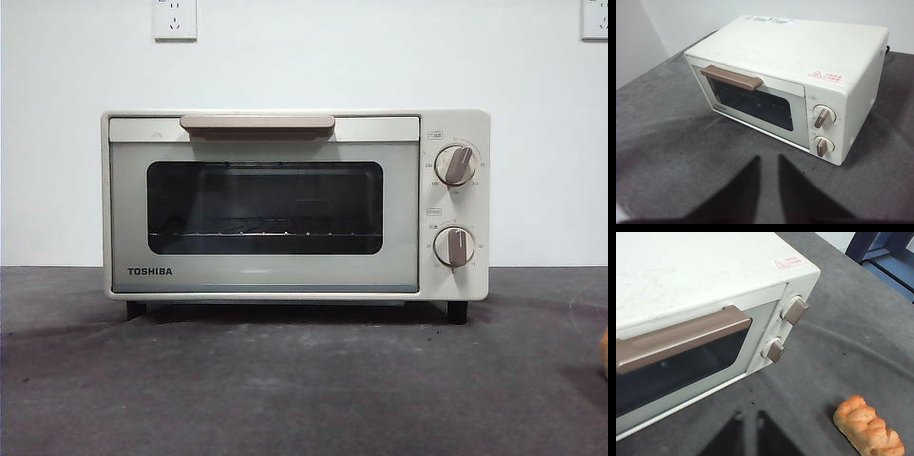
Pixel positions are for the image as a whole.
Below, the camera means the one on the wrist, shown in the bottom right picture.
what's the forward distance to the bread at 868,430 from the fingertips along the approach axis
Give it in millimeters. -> 297 mm
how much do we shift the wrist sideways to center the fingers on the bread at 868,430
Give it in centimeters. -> right 16.4 cm
